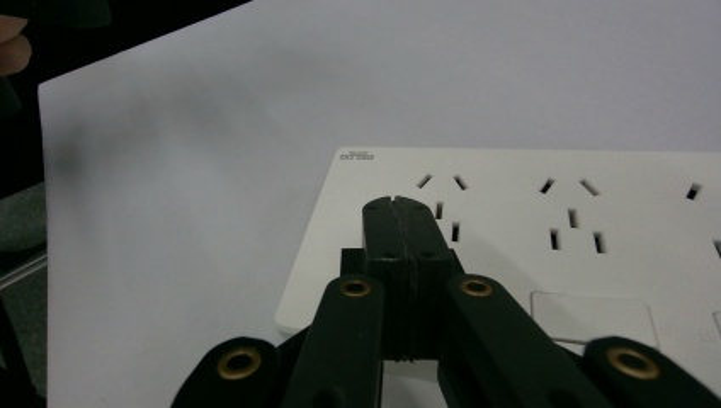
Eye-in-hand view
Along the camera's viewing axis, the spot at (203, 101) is 0.26 m out.
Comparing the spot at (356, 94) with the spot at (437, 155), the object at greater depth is the spot at (356, 94).
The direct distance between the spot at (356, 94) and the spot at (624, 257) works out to 0.17 m.
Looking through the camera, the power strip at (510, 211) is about 0.13 m away.
